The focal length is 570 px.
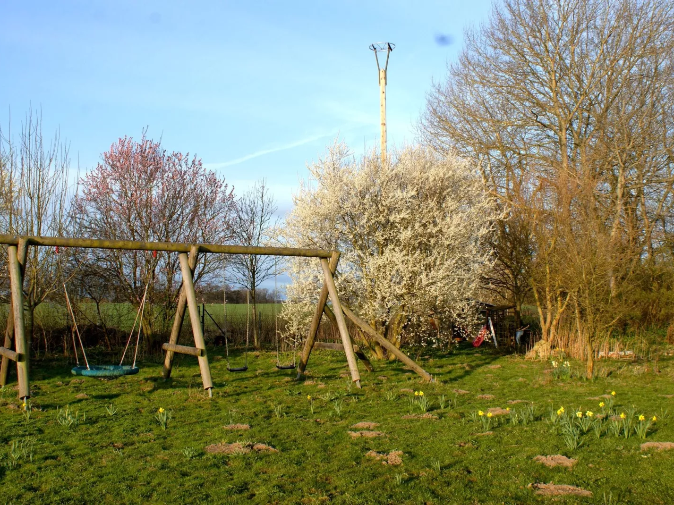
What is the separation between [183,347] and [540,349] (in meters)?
8.52

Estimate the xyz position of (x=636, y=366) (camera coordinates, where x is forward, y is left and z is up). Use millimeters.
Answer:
(10866, -5736, -2185)

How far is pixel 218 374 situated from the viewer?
10.3 meters

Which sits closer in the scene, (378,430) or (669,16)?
(378,430)

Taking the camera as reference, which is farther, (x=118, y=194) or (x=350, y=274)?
(x=118, y=194)

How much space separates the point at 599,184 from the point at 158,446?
13.7 m

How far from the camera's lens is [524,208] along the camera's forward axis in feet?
43.4

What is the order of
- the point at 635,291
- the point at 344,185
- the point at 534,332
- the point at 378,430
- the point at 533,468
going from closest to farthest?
the point at 533,468
the point at 378,430
the point at 344,185
the point at 635,291
the point at 534,332

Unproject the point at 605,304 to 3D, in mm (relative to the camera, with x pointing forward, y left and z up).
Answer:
(10259, -4860, -936)

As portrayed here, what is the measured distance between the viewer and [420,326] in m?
13.2

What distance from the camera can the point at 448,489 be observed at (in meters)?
4.16

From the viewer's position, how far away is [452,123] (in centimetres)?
1735

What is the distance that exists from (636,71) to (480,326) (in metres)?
8.96

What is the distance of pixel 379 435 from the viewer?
5.78 meters

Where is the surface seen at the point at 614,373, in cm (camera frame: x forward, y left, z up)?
(1011, -495, -215)

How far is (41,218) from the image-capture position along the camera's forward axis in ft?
35.7

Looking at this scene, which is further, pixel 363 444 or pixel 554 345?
pixel 554 345

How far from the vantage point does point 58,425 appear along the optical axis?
6.29 m

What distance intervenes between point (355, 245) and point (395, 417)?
18.1 feet

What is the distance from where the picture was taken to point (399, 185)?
39.3ft

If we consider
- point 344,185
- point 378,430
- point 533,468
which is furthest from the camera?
point 344,185

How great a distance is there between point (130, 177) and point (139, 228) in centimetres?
131

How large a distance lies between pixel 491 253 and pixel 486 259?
1.56 meters
